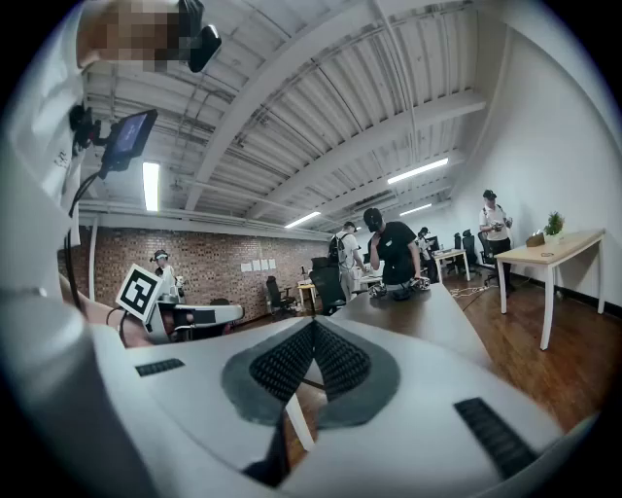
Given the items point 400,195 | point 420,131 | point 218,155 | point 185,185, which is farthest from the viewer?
point 400,195

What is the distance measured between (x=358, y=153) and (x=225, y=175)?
2.359 m

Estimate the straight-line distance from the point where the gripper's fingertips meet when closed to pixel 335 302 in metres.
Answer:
1.566

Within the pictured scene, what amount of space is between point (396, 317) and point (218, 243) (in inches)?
155.15

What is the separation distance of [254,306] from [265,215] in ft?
8.917

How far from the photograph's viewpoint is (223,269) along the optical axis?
3317mm

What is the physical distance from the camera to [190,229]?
2852 mm

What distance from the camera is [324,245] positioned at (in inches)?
258.65

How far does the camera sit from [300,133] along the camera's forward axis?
6.149 feet

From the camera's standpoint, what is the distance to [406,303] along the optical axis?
831 mm

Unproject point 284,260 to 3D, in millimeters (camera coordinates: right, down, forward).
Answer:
(-963, 548, 5019)

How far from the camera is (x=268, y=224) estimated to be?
4.100 meters

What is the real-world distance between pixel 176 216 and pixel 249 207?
1.816 meters

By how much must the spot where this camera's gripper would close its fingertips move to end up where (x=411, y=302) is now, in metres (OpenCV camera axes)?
(0.667, 0.330, 0.724)

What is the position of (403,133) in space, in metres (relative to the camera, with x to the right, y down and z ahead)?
(1.327, -1.601, 1.622)

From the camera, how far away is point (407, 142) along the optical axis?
2140mm

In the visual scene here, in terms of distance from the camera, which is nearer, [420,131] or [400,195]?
[420,131]

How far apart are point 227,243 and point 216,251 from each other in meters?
0.388

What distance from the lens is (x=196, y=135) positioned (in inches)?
55.23

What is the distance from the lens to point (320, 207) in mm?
4483

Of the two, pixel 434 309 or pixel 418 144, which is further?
pixel 418 144

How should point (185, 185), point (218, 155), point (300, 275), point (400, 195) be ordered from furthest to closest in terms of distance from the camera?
1. point (300, 275)
2. point (400, 195)
3. point (185, 185)
4. point (218, 155)

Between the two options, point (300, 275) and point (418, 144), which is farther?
point (300, 275)

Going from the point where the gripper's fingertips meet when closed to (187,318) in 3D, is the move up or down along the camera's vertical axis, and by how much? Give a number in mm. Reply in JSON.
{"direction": "down", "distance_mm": 54}

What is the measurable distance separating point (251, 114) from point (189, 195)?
6.614 ft

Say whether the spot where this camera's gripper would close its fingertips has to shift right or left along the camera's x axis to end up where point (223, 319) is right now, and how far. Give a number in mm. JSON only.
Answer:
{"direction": "left", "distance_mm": 128}

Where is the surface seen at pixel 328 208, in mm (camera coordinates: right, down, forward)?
(506, -1070, 4308)
